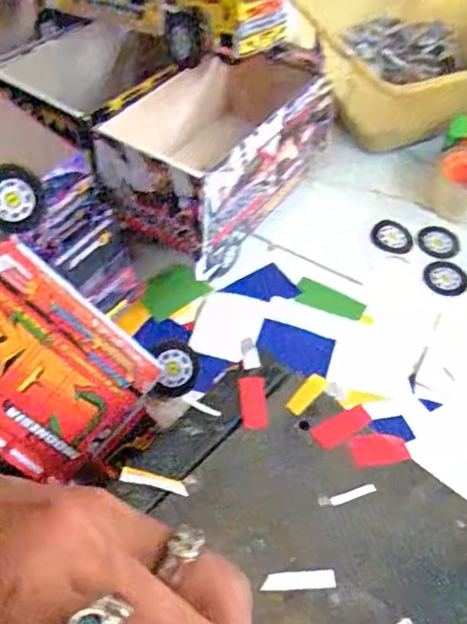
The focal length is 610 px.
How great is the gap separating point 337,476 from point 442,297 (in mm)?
424

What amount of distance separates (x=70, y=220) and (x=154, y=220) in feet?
0.27

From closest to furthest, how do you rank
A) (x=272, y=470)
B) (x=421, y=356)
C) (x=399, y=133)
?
(x=272, y=470)
(x=421, y=356)
(x=399, y=133)

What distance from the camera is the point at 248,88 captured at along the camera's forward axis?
786 mm

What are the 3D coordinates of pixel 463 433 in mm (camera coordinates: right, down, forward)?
(248, 132, 643)

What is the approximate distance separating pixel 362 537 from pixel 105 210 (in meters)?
0.42

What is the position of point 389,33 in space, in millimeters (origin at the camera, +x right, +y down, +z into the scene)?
(233, -406, 991)

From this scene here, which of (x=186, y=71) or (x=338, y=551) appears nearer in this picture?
(x=338, y=551)

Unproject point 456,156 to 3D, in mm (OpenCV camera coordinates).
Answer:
(292, -198, 844)

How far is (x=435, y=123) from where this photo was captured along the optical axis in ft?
2.95

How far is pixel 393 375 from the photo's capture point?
26.96 inches

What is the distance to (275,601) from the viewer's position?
0.34 m

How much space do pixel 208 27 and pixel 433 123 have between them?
382 millimetres

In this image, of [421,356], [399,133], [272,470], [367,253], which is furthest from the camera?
[399,133]

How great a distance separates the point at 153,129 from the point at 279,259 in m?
0.21

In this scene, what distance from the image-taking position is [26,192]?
0.48 metres

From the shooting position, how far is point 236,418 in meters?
0.42

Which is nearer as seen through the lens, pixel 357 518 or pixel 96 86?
pixel 357 518

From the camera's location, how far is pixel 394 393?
671 millimetres

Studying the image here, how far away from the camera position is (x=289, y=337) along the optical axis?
2.325ft

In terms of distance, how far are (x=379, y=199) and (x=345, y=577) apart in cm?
61.4

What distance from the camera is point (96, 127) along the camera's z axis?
2.051ft

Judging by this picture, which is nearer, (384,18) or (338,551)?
(338,551)
